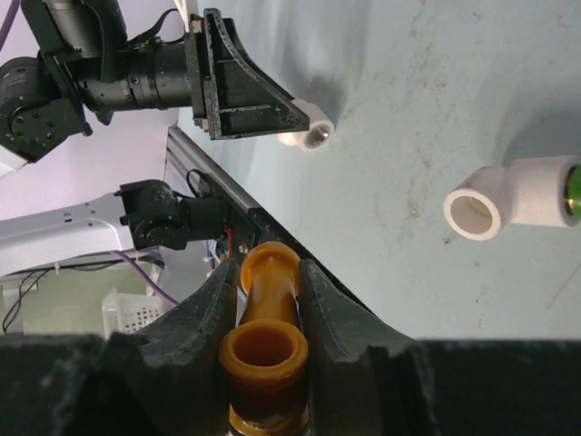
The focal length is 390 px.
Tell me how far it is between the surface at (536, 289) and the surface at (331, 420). It's about 23.0cm.
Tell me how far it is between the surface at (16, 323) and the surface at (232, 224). It's about 54.4cm.
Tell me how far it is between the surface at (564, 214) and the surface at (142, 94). It's about 32.1cm.
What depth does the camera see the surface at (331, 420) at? That's 6.3cm.
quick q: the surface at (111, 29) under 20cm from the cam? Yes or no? No.
